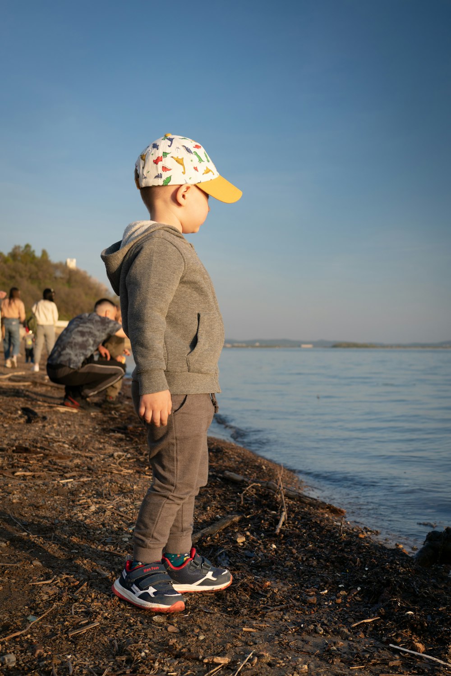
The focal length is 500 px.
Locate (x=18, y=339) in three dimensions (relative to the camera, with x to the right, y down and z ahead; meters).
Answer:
(-5.96, 0.05, 14.33)

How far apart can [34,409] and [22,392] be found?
6.70ft

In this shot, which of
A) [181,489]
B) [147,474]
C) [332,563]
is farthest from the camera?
[147,474]

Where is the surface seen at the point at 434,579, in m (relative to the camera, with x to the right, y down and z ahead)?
(1.29, 1.49, 3.08)

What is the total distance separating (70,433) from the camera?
5.92 meters

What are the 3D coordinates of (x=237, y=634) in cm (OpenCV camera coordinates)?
(5, 123, 206)

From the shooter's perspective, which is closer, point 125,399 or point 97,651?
point 97,651

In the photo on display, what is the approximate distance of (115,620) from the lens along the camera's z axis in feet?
6.89

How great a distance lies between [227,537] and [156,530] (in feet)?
3.54

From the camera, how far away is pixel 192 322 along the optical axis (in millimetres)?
2377

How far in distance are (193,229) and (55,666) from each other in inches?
77.4

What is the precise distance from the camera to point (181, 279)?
2404mm

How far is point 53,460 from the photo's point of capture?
453cm

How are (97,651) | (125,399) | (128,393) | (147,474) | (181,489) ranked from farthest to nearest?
(128,393)
(125,399)
(147,474)
(181,489)
(97,651)

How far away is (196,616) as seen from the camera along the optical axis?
2211 millimetres

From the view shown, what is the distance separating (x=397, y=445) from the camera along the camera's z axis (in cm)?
817

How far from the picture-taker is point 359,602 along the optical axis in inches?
99.7

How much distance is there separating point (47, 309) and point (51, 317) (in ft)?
0.76

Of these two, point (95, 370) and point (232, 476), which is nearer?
point (232, 476)

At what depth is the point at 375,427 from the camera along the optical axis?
31.9ft

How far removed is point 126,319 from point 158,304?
28 centimetres

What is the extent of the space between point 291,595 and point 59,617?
113 centimetres

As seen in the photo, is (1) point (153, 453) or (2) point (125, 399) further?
(2) point (125, 399)
